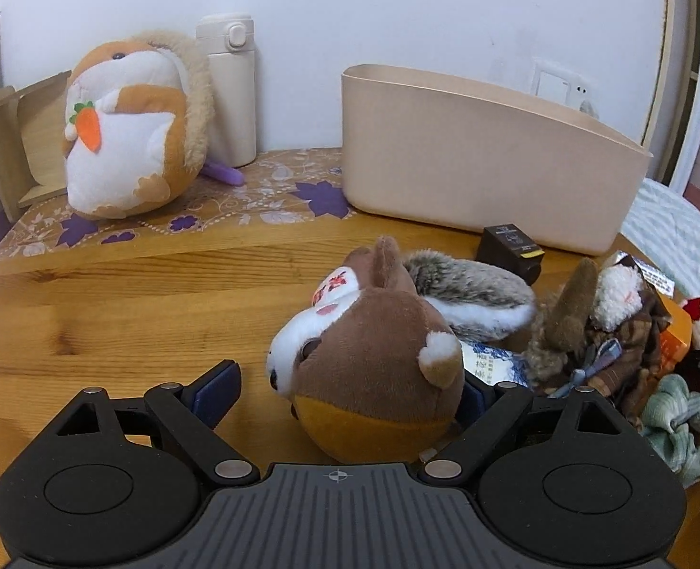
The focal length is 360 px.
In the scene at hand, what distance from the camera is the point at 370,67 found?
0.36 m

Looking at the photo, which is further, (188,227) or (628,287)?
(188,227)

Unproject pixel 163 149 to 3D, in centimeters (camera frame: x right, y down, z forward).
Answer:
(-14.3, -10.4, 23.2)

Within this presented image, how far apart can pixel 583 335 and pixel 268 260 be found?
20.4 cm

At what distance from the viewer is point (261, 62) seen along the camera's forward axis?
361 mm

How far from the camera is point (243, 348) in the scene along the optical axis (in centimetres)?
18.6

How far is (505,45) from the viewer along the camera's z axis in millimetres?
399

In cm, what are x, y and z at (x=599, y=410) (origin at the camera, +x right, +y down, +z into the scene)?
(6.9, 3.4, 7.5)

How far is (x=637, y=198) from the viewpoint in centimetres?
42.0

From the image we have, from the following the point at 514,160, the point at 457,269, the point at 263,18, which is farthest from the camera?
the point at 263,18

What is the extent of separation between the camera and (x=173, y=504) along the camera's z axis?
1.84 inches

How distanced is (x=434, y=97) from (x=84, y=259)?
29.8 centimetres

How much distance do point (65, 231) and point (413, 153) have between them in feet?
1.08

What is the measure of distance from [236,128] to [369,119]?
18.1cm

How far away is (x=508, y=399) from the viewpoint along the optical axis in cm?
8.9

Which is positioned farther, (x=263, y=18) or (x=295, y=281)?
(x=263, y=18)

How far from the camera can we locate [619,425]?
66 mm

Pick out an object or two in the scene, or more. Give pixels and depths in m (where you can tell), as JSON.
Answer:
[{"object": "carrot", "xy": [89, 130], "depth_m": 0.205}, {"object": "cream flask", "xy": [230, 88], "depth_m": 0.316}, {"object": "beige plastic bin", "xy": [483, 159], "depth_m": 0.242}, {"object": "brown squirrel plush", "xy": [373, 360]}, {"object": "wooden table", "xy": [125, 312], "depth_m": 0.195}]
